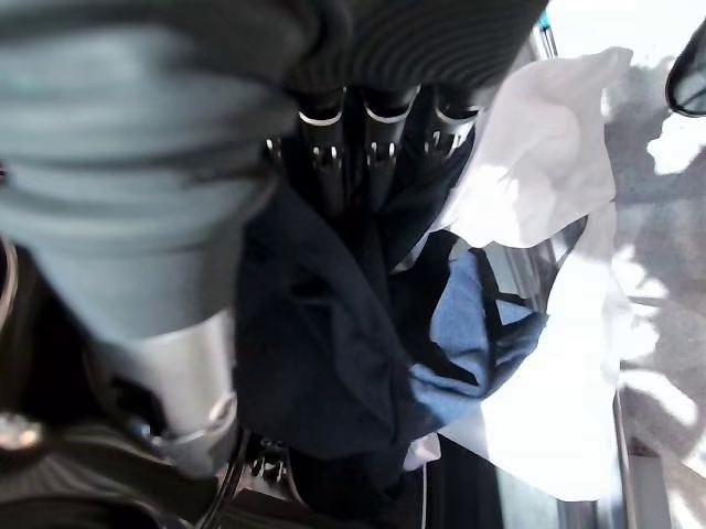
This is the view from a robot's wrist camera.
**Question:** Camera distance of the point at (184, 183)? Round it. Don't use digits.
**Answer:** six centimetres

**Question:** Estimate the camera's range to the point at (79, 279). Round it. Don't use digits.
**Answer:** six centimetres

**Question:** Now find how far the point at (79, 279) is from the point at (184, 183). Round it. Don't use digits.
**Answer:** three centimetres

